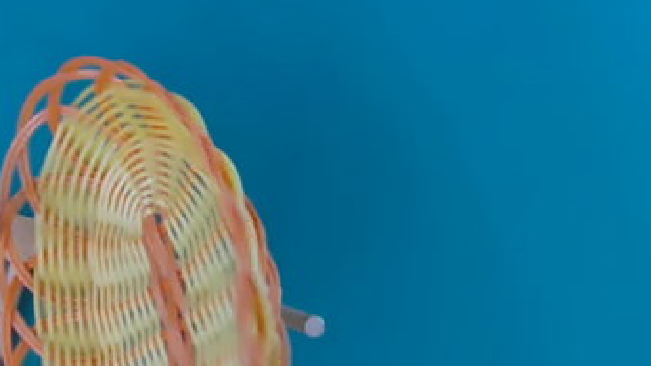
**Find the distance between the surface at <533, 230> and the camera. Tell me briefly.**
Somewhere near 517 mm.

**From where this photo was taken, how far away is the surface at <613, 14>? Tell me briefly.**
Roughly 540 mm from the viewpoint.

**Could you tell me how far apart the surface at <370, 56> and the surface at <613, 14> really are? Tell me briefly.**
Looks like 165 mm.

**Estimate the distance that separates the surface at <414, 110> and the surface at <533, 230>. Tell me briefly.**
Roughly 105 mm.

